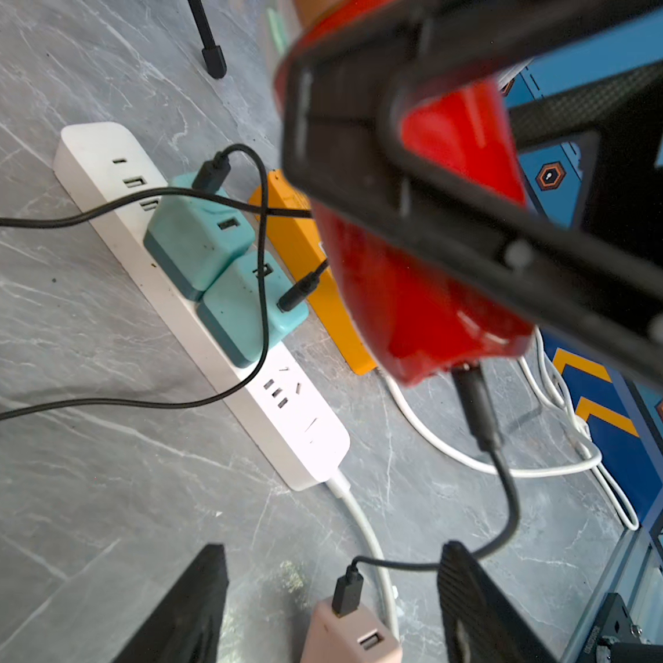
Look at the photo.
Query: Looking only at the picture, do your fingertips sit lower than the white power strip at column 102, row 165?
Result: Yes.
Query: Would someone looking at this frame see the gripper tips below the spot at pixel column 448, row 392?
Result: Yes.
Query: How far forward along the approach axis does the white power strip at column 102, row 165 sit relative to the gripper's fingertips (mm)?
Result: Close to 159 millimetres.
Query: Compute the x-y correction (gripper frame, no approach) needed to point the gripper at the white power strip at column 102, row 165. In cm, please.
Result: Move the gripper 12.2 centimetres to the left and 7.3 centimetres up.
